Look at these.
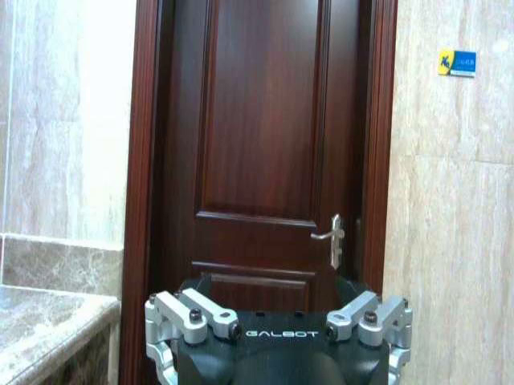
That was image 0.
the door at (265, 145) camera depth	91 centimetres
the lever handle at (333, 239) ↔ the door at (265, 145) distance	34 centimetres
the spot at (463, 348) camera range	81 centimetres
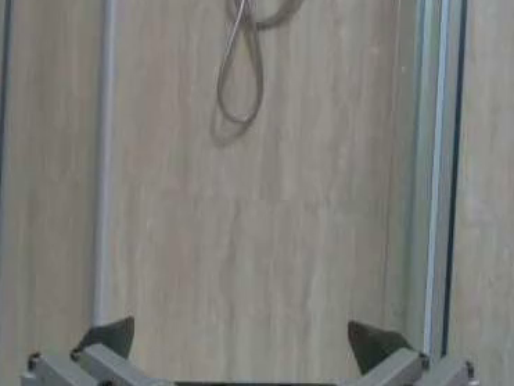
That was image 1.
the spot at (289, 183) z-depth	111 centimetres
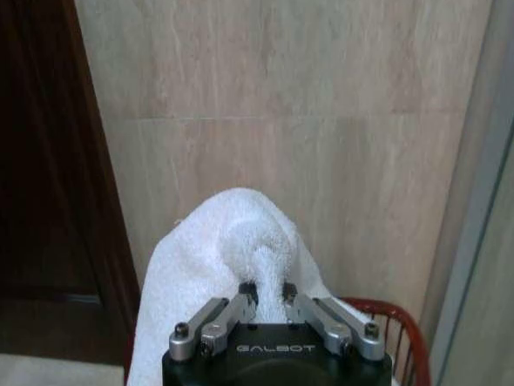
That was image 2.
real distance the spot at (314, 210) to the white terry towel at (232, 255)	22 centimetres
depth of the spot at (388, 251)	40 centimetres
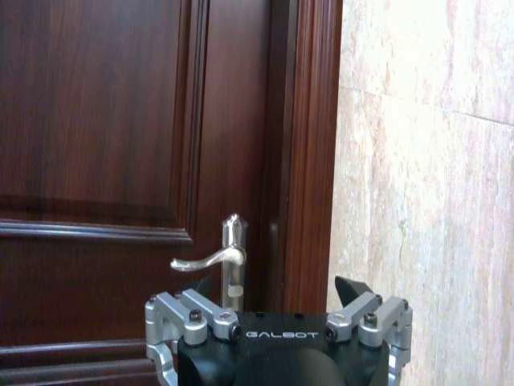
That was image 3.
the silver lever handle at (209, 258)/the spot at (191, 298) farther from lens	The silver lever handle at (209, 258)
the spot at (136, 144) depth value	41 centimetres
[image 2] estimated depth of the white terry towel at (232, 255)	19 centimetres
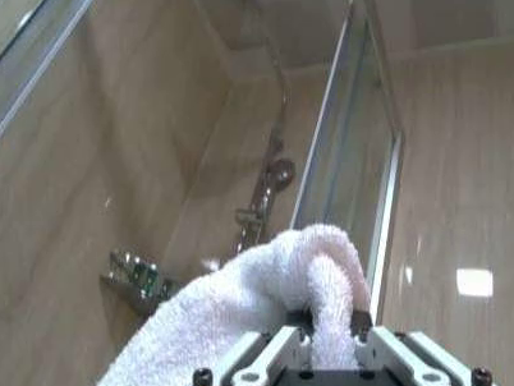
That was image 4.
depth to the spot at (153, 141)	155 centimetres
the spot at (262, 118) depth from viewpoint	172 centimetres
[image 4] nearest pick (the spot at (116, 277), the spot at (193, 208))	The spot at (116, 277)
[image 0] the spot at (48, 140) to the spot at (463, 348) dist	137 centimetres
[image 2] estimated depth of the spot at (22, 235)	62 centimetres
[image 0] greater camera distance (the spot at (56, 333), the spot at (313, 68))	The spot at (313, 68)
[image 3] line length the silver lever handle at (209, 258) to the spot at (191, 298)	25 centimetres
